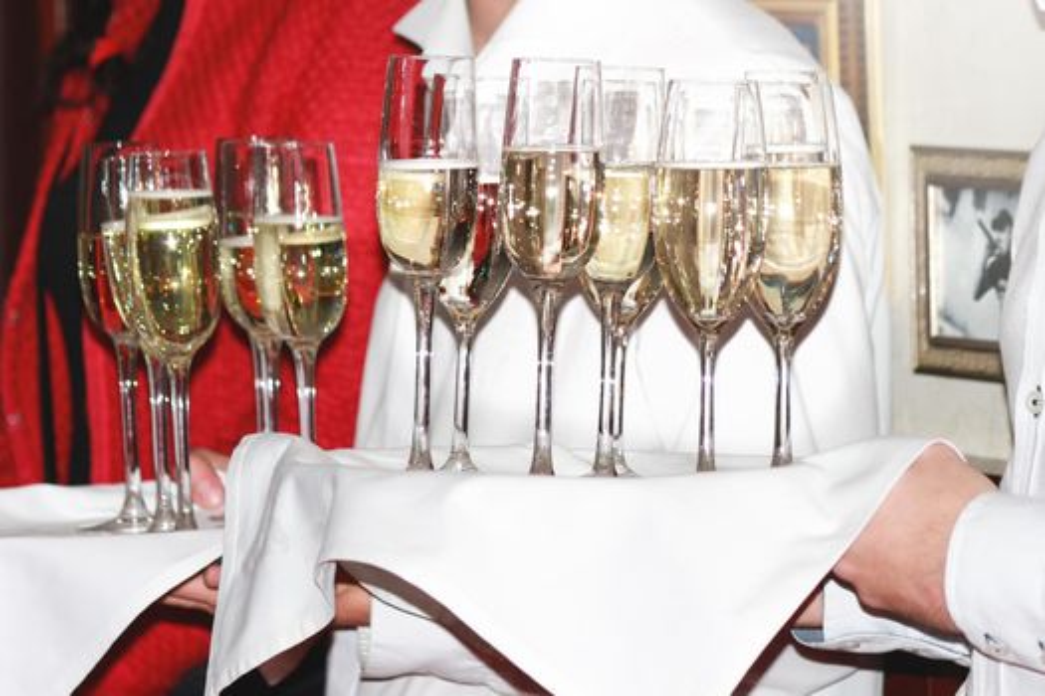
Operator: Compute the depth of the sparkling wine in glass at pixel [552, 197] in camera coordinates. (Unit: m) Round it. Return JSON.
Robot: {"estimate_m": 1.5}
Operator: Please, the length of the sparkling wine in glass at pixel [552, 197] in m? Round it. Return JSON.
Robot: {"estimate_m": 0.2}
